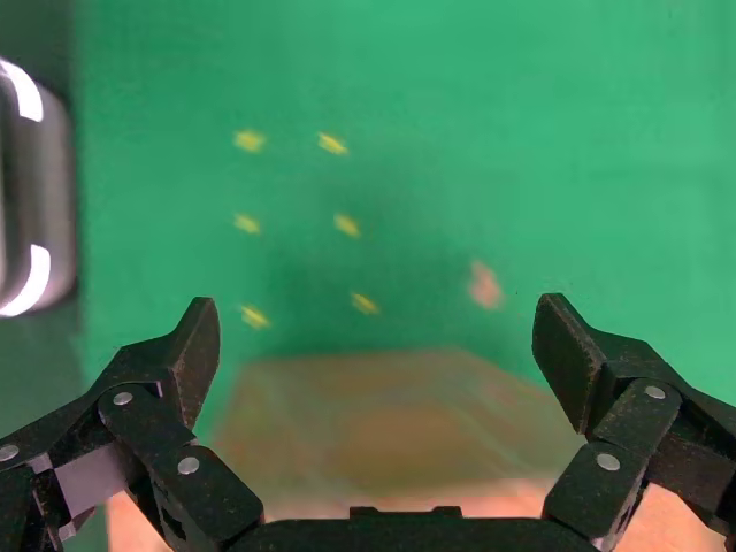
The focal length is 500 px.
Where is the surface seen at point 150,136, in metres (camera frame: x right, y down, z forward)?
(-0.170, -0.109, 0.383)

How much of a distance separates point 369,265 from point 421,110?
0.424ft

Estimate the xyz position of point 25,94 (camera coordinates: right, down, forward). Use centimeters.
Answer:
(-24.7, -13.1, 34.9)

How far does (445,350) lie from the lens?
16.18 inches

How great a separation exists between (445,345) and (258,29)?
11.46 inches

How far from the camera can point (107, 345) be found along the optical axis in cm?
38.4

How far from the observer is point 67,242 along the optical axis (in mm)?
381

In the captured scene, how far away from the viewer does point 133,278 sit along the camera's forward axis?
38.5cm

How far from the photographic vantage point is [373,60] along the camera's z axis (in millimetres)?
397

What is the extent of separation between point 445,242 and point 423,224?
0.023 meters

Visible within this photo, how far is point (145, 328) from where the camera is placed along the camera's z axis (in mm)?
386

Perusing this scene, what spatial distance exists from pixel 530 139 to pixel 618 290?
144 mm

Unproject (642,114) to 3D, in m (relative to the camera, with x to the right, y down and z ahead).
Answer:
(0.224, -0.132, 0.419)

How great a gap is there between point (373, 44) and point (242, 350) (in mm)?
263

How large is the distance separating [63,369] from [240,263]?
165 millimetres

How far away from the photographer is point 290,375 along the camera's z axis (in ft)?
1.173

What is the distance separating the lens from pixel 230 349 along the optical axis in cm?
39.4

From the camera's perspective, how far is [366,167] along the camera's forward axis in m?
0.400
